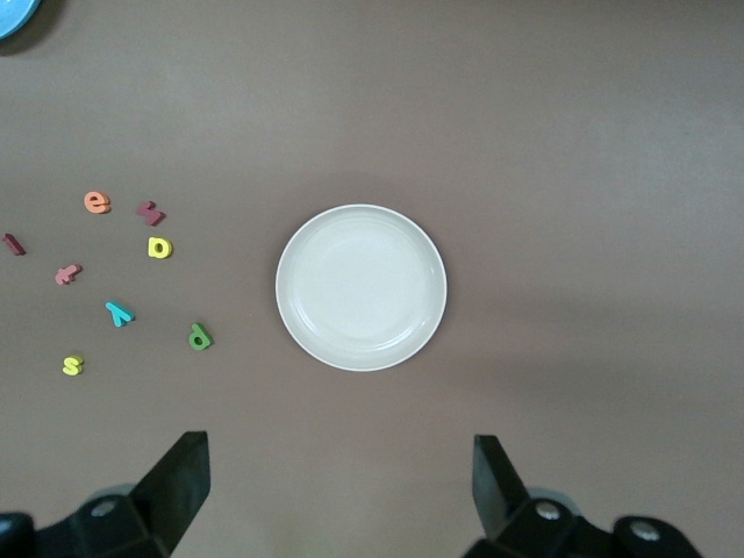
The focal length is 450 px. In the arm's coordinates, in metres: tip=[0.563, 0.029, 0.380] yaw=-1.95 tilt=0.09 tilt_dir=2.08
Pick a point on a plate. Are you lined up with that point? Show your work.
Plate: at (360, 272)
Spot straight below the gripper: (380, 272)
Error right in the image: about -0.023 m
Error up in the image: about -0.001 m
Image right, in the arm's axes = (cos(yaw), sin(yaw)) = (cos(-1.95), sin(-1.95)) = (-0.370, -0.929)
Image up, in the arm's axes = (-sin(yaw), cos(yaw)) = (0.929, -0.370)
Move = error right * image right + error up * image up = -0.023 * (-0.370, -0.929) + (-0.001) * (0.929, -0.370) = (0.008, 0.022) m
New position = tip + move = (0.563, 0.029) + (0.008, 0.022) = (0.571, 0.051) m
Length of the move = sqrt(0.008^2 + 0.022^2) = 0.023 m
Lined up (within 0.02 m)? 0.023 >= 0.02, so no
